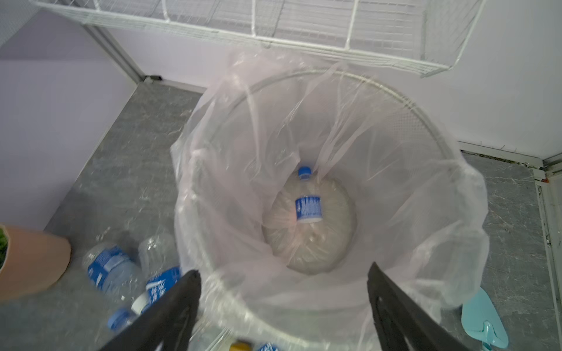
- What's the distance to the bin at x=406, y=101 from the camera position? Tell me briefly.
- 22.0 cm.
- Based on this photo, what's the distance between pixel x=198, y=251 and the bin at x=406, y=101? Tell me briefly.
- Best guess: 25.5 cm.
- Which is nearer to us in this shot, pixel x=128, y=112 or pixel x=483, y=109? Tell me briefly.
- The closer one is pixel x=483, y=109.
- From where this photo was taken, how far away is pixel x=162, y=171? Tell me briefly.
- It's about 52.3 cm away.
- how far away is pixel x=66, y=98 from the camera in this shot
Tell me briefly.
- Approximately 51.6 cm.
